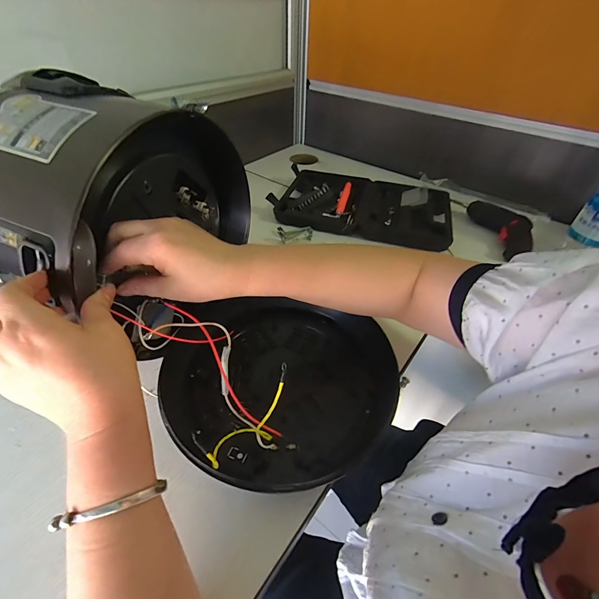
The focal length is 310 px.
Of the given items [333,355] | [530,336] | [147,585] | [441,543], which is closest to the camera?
[147,585]

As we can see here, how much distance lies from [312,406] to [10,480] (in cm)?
30.0

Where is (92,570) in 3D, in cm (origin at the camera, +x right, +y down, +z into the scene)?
(-11.3, 14.8, 17.2)

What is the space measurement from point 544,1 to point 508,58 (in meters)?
0.20

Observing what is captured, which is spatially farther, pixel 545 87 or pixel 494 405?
pixel 545 87

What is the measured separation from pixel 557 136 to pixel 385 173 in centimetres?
35.1

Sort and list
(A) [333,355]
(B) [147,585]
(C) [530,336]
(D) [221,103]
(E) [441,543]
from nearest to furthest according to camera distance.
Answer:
1. (B) [147,585]
2. (E) [441,543]
3. (C) [530,336]
4. (A) [333,355]
5. (D) [221,103]

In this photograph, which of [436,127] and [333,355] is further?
[436,127]

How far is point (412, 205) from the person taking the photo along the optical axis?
0.66 m

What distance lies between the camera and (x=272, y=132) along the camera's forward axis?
0.87 metres

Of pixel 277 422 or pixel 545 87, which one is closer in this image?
pixel 277 422

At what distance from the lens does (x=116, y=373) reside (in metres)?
0.21

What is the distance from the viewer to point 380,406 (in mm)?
350

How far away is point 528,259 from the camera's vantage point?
25.9 cm

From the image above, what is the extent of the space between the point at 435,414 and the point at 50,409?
2.802 ft

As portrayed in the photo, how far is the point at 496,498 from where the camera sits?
0.695 ft

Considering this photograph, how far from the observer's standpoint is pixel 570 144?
1.921 ft

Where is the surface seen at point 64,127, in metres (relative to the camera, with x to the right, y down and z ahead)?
(-0.185, -0.135, 0.248)

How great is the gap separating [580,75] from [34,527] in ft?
3.69

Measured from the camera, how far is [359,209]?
64.8 cm

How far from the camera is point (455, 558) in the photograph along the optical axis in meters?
0.20

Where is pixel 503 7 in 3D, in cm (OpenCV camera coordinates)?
(36.8, -52.6, 56.7)

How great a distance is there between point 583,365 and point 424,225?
0.43 metres
